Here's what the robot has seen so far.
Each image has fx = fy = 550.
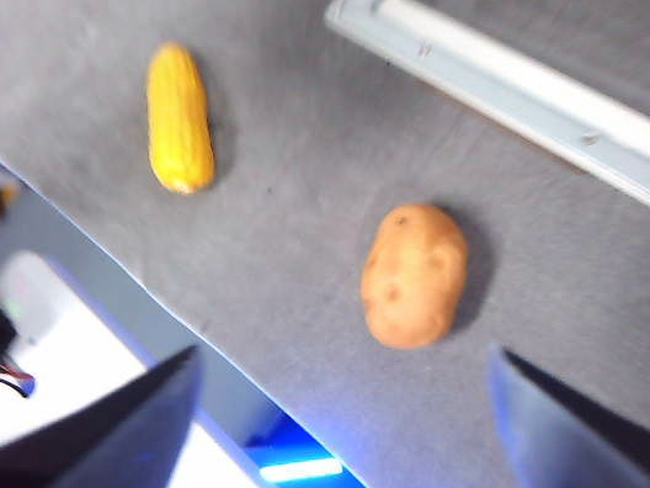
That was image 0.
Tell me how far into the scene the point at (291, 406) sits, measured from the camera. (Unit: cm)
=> around 39.2 cm
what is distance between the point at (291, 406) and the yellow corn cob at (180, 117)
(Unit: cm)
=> around 23.9 cm
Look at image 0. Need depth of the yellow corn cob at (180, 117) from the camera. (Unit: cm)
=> around 44.8 cm
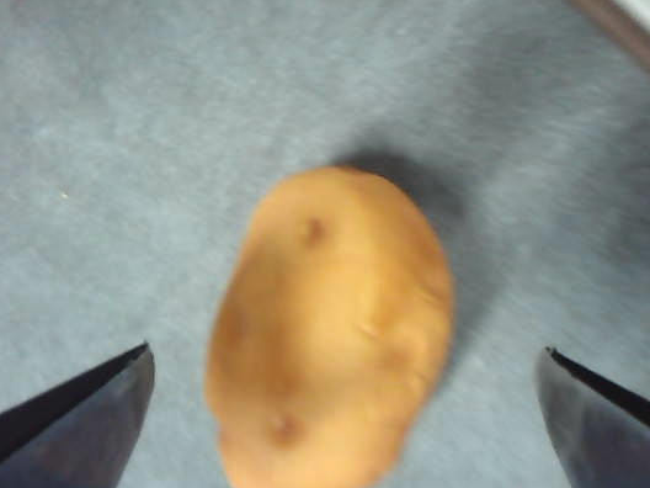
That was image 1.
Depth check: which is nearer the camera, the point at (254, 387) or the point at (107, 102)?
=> the point at (254, 387)
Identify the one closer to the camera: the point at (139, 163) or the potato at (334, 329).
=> the potato at (334, 329)
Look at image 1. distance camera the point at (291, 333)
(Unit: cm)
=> around 13.3 cm
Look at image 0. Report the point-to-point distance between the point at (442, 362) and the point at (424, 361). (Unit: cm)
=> around 1.2 cm
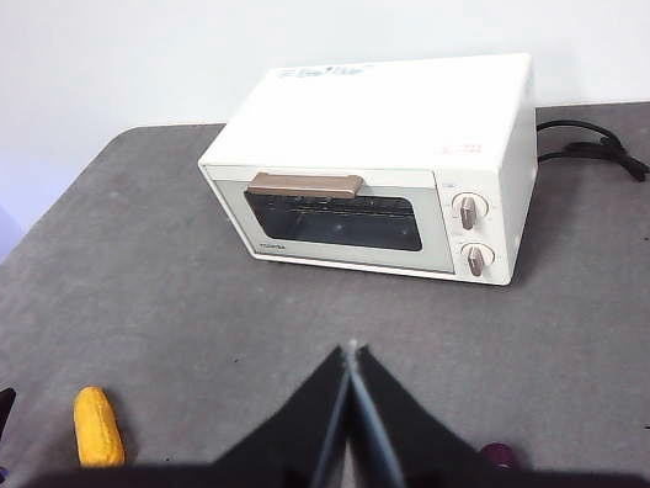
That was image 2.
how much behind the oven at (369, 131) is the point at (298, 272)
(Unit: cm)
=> around 16.9 cm
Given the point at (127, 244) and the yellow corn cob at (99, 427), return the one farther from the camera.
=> the point at (127, 244)
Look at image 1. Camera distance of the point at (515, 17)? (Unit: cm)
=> around 16.7 cm
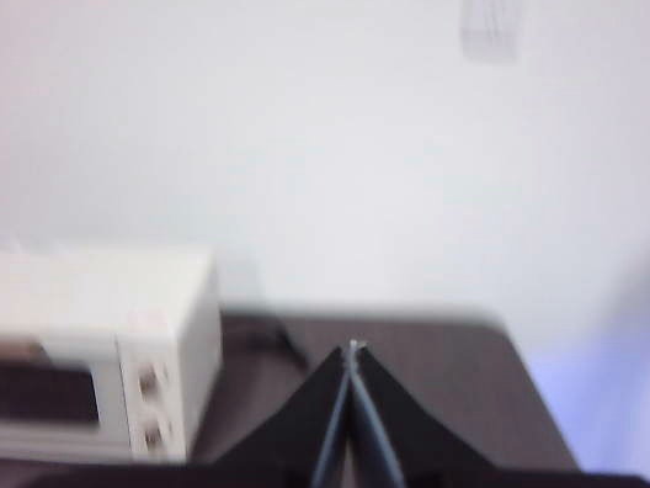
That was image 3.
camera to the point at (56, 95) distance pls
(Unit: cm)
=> around 87.9 cm
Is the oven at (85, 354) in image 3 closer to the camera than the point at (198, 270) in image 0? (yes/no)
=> no
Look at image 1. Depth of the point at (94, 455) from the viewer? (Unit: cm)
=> around 10.2 cm
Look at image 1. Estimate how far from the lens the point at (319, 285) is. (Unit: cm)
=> around 13.3 cm
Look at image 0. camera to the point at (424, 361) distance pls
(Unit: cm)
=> around 36.3 cm
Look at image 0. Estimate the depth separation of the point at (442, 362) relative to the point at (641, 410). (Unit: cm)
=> around 4.9 cm
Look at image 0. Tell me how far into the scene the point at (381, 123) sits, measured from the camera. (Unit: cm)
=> around 41.6 cm
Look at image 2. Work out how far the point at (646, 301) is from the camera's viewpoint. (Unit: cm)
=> around 59.5 cm
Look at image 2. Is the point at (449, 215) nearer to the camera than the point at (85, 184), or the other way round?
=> the point at (449, 215)
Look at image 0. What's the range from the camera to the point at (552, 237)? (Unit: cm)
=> around 35.0 cm
